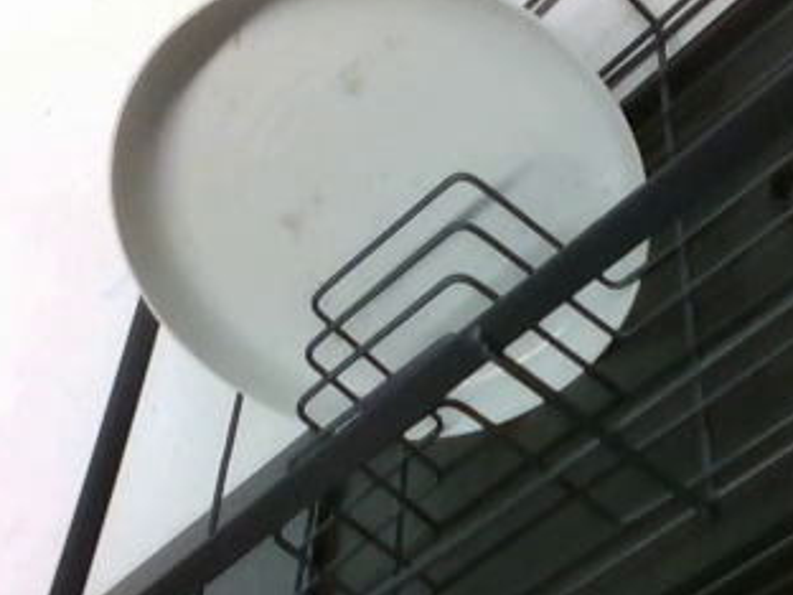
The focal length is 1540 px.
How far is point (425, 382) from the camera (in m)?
0.407
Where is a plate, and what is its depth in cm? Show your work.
Pixel: (339, 97)
Opposite edges: (154, 307), (525, 14)
Size in the image = √((525 - 154)² + (307 - 14)²) = 473 px
Actual size ≈ 17.4 cm
Distance from the camera = focal length · actual size / size in the image = 1540 · 17.4 / 473 = 56.7 cm
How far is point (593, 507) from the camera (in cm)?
50.2
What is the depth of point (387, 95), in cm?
52.1
